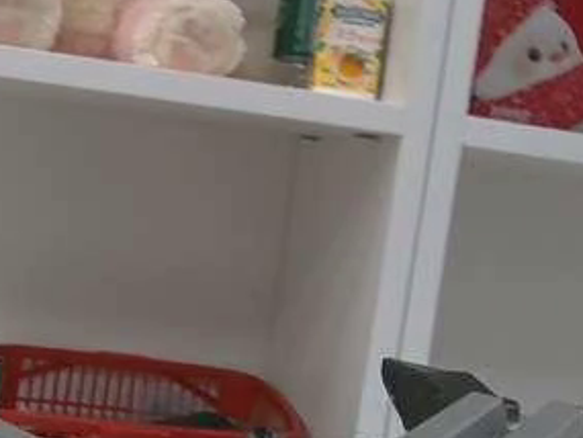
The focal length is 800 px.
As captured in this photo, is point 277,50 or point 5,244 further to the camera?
point 5,244

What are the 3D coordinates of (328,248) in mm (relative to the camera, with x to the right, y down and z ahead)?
(25, 22, 606)

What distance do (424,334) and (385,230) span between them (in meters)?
0.068

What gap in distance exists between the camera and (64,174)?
26.49 inches

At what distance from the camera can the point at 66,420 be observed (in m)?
0.513

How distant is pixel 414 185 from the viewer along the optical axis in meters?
0.499

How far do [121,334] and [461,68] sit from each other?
0.374m

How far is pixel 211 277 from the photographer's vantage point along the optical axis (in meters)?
0.716

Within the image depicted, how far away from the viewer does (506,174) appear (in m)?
0.782

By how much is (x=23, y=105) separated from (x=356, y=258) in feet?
1.039

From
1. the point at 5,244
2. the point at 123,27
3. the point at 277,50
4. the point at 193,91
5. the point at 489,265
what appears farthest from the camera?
the point at 489,265

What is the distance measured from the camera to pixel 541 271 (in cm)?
80.1

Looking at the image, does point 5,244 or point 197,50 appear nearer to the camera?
point 197,50

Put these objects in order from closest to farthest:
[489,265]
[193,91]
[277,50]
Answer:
[193,91]
[277,50]
[489,265]

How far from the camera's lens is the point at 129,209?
0.691 meters

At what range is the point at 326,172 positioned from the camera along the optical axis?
2.086 feet

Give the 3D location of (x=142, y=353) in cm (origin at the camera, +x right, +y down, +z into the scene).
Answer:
(-13.3, 12.0, 70.7)

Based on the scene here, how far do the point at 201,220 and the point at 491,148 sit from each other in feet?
0.932

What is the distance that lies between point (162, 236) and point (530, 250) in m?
0.347

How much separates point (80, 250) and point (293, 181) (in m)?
0.198

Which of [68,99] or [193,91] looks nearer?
[193,91]

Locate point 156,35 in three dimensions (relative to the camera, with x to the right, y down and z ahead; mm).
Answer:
(-84, -114, 491)

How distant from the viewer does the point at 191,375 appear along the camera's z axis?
0.708 meters
